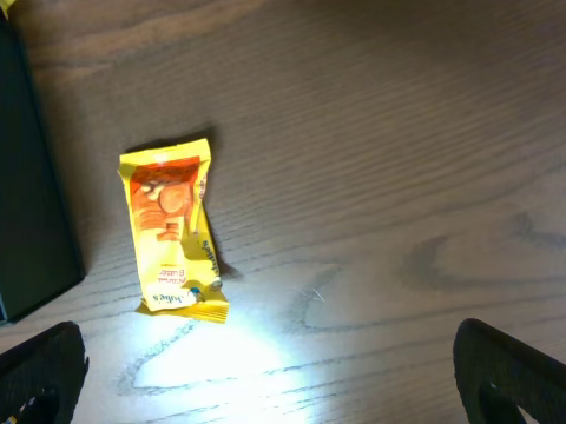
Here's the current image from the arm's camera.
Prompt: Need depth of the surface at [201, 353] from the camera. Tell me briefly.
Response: The camera is 28.3 cm from the surface at [201, 353].

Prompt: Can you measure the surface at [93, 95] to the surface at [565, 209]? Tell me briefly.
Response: I'd say 33.6 cm.

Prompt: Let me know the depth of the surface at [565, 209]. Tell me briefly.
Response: Around 27.3 cm.

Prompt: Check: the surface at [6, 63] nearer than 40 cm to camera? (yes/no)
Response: Yes.

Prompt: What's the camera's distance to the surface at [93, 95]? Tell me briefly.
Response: Its depth is about 25.6 cm.

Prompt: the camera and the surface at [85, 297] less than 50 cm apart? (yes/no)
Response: Yes.

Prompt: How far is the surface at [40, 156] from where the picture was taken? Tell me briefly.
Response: I'd say 24.8 cm.

